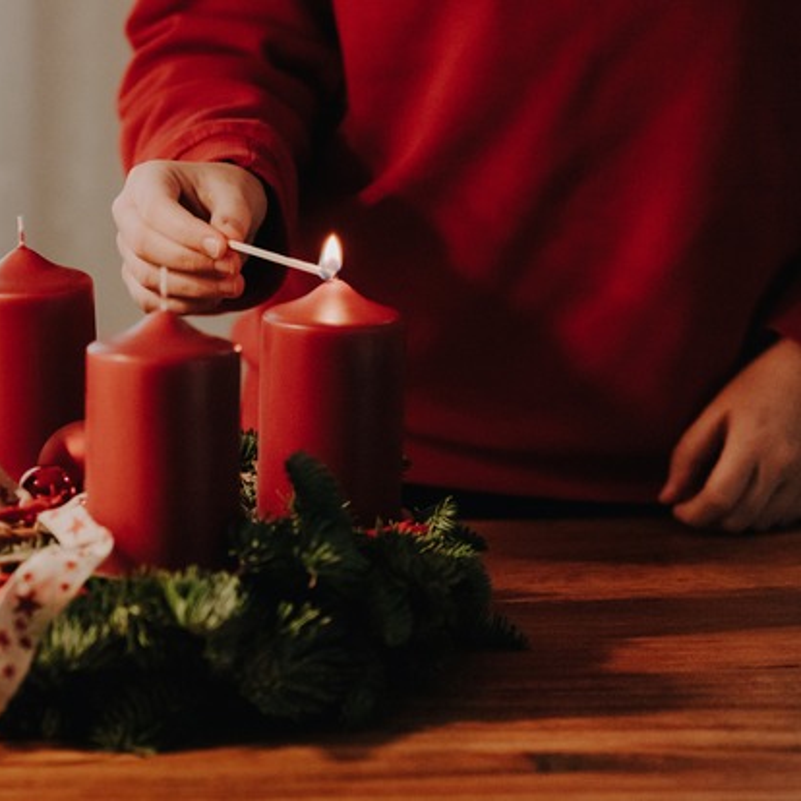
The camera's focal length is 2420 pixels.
Input: is the camera less than 0.6 m away from the red candle located at <333, 397>
Output: no
Input: distance camera the fir greenery located at <109, 639>
In m, please.
Output: 0.917
Input: Quick one: depth of the white ribbon located at <8, 635> (m)?
Output: 0.907
Input: Give me the range from the camera to the point at <718, 45>. In m, please.
Output: 1.279
Input: Say the depth of the point at <293, 24>. In m, please.
Output: 1.416
Input: Out of the point at <130, 598> and the point at <463, 122>, which one is the farther away?
Output: point at <463, 122>
Input: how far apart the fir greenery located at <109, 639> and the point at <718, 45>
In m, please.
Output: 0.555
Input: How much is the distance from the red candle located at <333, 397> to the white ribbon located at <8, 635> (m)?
Output: 0.203
